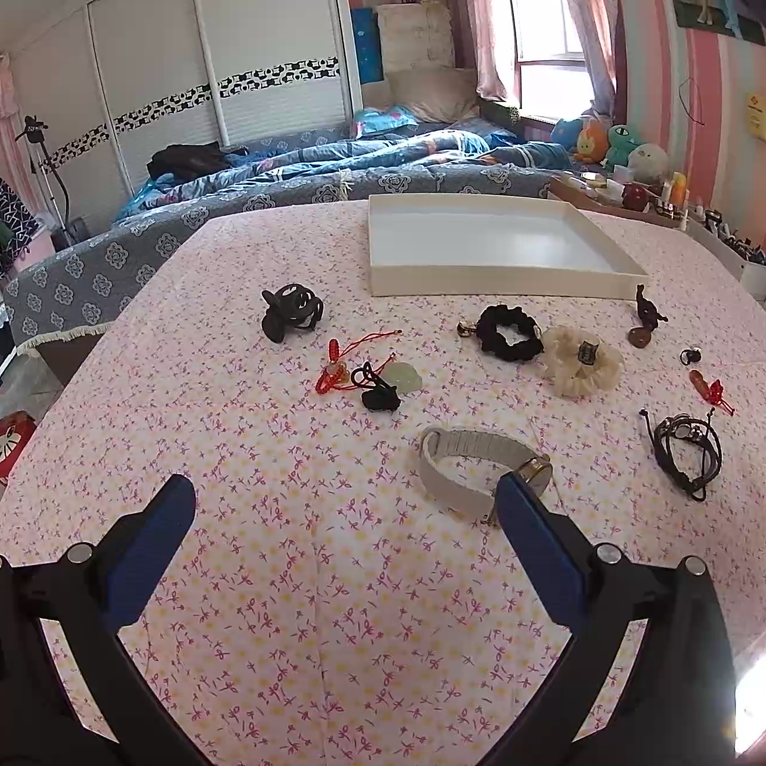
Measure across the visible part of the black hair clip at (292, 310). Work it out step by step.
Actual size ≈ 5.5 cm
Endpoints: (262, 319), (322, 303)
Size in the image = sqrt((322 - 262)^2 + (319 - 303)^2) = 62 px
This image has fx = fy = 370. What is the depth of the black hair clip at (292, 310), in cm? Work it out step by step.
Depth = focal length * actual size / size in the image = 370 * 5.5 / 62 = 32.8 cm
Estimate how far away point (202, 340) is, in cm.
33.8
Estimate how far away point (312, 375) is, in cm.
28.6
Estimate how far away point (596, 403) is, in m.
0.230
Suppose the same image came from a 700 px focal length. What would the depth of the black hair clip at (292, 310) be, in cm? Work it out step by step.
Depth = focal length * actual size / size in the image = 700 * 5.5 / 62 = 62.1 cm
